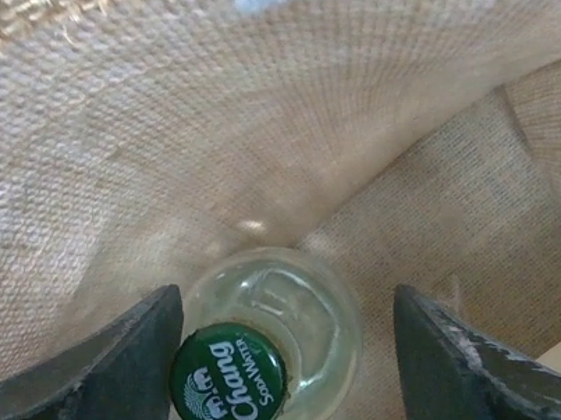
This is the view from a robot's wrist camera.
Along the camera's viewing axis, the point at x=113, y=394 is 87 millimeters out.
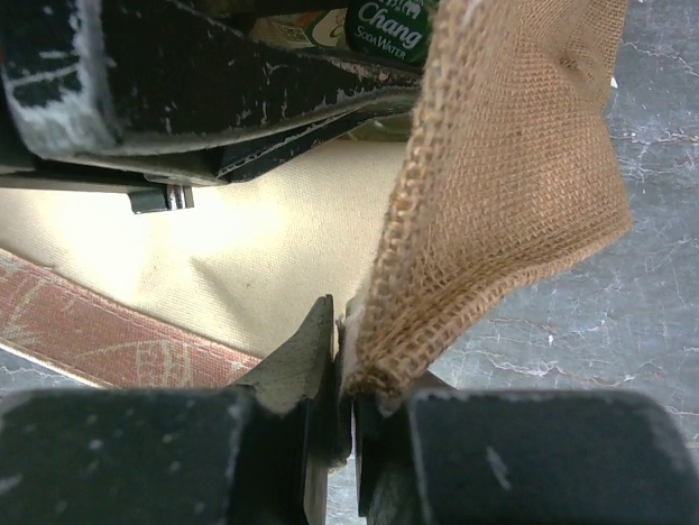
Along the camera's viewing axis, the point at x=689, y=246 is 264 millimeters out.
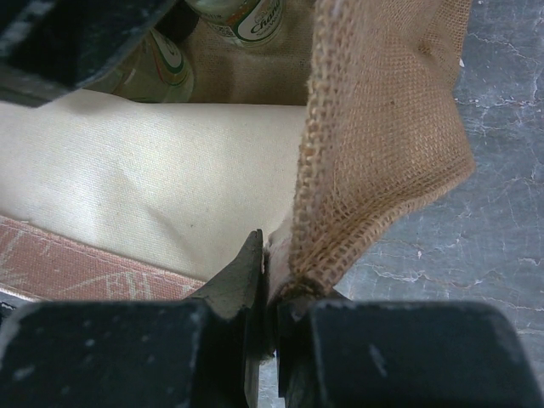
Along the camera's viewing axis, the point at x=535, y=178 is 267 millimeters out.
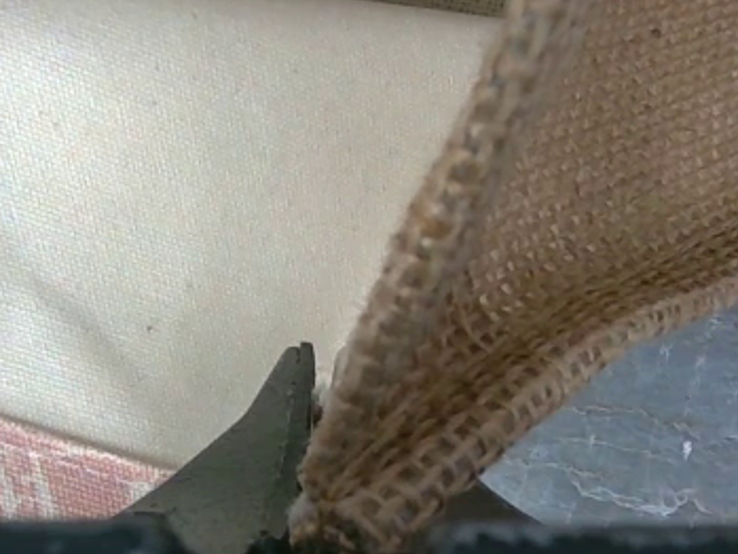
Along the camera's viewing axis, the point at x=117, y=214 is 148 millimeters out.
